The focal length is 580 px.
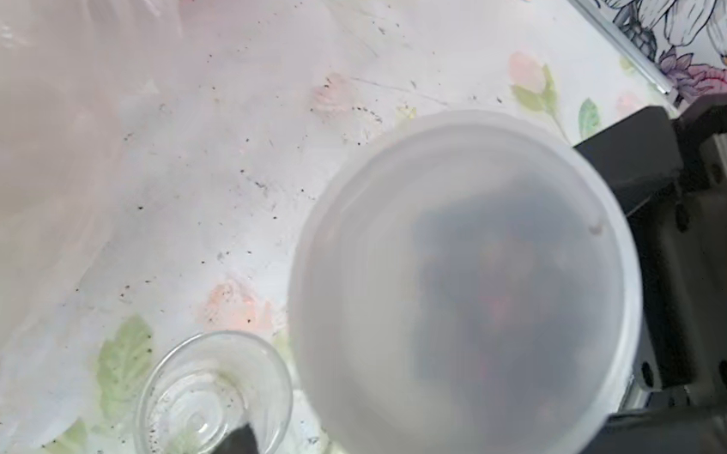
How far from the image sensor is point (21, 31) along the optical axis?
0.17m

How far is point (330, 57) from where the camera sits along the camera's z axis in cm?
49.2

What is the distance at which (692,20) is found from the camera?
0.59 meters

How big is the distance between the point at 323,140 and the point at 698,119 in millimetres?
344

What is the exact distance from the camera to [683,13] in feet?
1.95

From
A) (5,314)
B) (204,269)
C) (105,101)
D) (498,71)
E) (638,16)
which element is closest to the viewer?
(5,314)

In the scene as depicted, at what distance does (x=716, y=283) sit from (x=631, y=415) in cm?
3.9

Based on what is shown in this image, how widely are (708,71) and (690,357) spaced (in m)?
0.61

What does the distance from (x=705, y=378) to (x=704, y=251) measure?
32 millimetres

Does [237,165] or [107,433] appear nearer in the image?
[107,433]

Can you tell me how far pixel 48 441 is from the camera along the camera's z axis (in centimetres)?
38.2

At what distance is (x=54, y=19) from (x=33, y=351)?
25.0 centimetres

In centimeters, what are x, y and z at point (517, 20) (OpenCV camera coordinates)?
(16.0, -20.1, 56.1)

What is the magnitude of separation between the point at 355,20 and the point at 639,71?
34.4 centimetres

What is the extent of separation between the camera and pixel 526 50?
21.79 inches

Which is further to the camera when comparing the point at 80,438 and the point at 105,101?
the point at 80,438

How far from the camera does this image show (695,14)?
1.921ft

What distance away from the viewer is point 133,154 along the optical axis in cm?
43.3

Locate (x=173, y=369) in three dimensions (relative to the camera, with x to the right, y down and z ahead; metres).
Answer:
(-0.065, 0.046, 0.239)

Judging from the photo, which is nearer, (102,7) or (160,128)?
(102,7)

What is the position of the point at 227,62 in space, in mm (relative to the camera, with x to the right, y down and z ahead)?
(-101, -122, 467)

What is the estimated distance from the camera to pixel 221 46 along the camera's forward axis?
0.47 meters

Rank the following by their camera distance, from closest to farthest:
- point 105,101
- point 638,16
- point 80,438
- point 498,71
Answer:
point 105,101, point 80,438, point 498,71, point 638,16
